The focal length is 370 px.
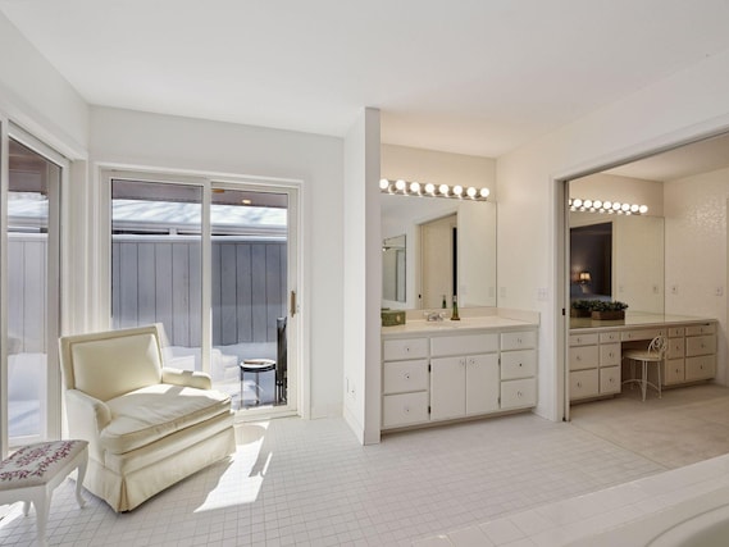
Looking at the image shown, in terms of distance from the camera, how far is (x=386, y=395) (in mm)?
2833

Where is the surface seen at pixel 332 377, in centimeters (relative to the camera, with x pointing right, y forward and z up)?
(-28, 328, -93)

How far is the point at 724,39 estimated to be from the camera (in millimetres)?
1920

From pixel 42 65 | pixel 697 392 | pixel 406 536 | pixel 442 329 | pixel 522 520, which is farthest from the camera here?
pixel 697 392

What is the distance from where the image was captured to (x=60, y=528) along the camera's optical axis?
5.99 ft

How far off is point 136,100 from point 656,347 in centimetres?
520

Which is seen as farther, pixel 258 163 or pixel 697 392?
pixel 697 392

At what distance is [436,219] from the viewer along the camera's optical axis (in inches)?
143

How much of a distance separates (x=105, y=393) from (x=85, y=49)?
79.9 inches

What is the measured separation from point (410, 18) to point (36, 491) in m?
2.72

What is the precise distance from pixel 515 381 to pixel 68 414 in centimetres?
324

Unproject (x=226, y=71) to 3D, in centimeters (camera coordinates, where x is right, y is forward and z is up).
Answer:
(-86, 229, 126)

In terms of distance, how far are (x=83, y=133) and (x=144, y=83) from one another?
641 millimetres

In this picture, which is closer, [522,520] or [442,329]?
[522,520]

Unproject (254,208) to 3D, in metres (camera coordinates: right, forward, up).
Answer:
(-0.98, 3.29, 0.58)

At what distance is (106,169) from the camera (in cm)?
285

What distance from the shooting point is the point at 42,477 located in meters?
1.58

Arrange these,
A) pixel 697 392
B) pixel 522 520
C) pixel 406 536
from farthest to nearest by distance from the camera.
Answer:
pixel 697 392 > pixel 406 536 > pixel 522 520

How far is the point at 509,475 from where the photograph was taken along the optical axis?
7.41 ft

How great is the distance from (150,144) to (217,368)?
1884 mm

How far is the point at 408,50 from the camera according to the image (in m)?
2.07

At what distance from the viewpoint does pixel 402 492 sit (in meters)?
2.09
